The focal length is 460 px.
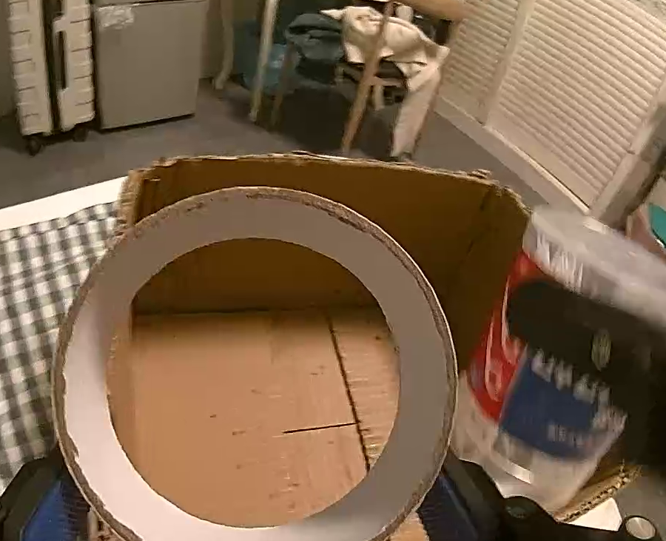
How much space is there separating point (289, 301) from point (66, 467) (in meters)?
0.29

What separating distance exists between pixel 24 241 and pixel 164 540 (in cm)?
34.3

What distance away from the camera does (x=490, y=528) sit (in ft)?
0.24

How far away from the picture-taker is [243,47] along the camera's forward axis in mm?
1781

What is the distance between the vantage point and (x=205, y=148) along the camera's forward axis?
1576 millimetres

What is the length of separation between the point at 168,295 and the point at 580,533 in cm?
30.2

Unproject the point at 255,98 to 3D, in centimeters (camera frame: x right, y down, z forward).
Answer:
(-29.6, -71.0, 176.1)

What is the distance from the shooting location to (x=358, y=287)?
37.5 centimetres

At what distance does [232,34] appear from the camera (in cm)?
177.7

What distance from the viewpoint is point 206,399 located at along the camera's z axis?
302mm

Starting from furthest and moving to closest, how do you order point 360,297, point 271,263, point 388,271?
1. point 360,297
2. point 271,263
3. point 388,271

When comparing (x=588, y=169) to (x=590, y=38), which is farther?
(x=588, y=169)

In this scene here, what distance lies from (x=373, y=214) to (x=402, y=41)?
4.296 ft

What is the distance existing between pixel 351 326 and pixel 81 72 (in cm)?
142.1

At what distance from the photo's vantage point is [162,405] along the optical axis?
28.8 cm

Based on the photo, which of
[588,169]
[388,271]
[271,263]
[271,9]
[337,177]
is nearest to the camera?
[388,271]

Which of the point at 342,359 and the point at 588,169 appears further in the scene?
the point at 588,169

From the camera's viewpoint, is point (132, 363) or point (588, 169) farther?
point (588, 169)

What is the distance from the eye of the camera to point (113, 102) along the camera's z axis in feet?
4.71

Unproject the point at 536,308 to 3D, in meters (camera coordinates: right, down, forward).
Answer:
(0.052, 0.009, 0.108)

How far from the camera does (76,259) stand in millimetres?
332

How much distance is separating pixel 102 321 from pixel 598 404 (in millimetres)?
129

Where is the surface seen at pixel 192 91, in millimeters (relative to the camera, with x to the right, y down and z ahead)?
(-528, -713, 1635)
